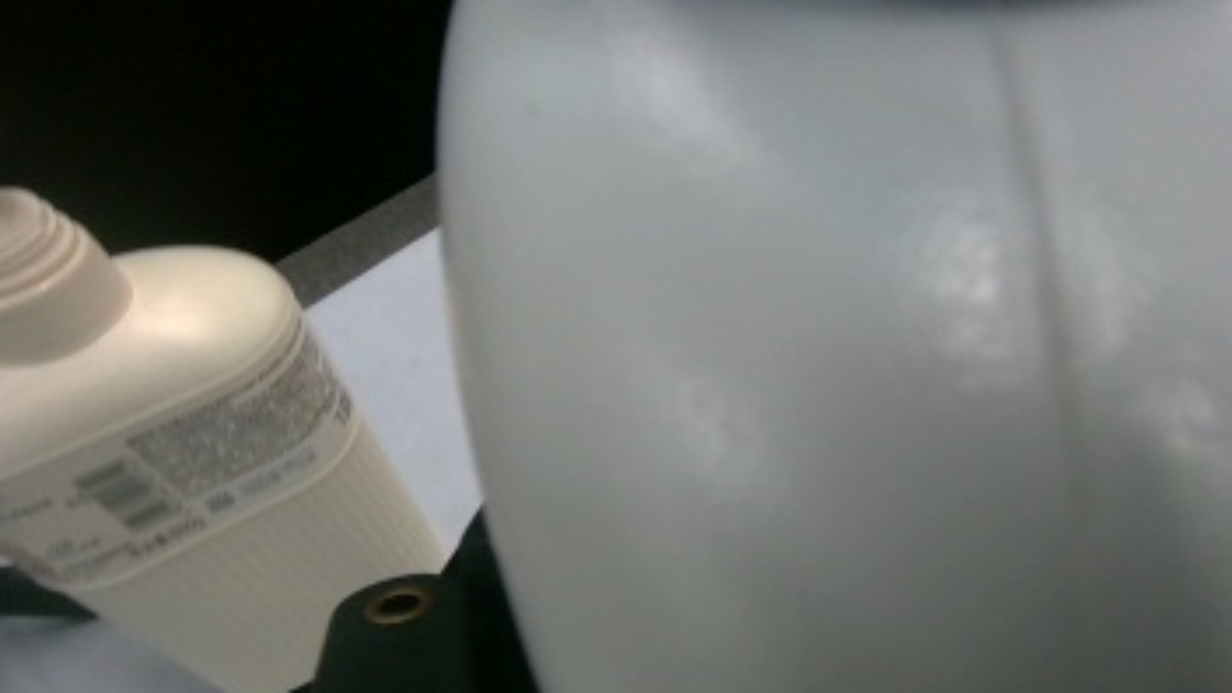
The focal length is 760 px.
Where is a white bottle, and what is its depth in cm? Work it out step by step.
Position in the image: (204, 505)
Edge pixels: (85, 599), (275, 277)
Apparent size = sqrt((275 - 85)^2 + (599 - 277)^2) = 374 px
Real size ≈ 10.9 cm
Depth = focal length * real size / apparent size = 760 * 10.9 / 374 = 22.1 cm
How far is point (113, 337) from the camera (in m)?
0.185
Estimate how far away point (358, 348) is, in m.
0.434
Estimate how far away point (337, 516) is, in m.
0.260
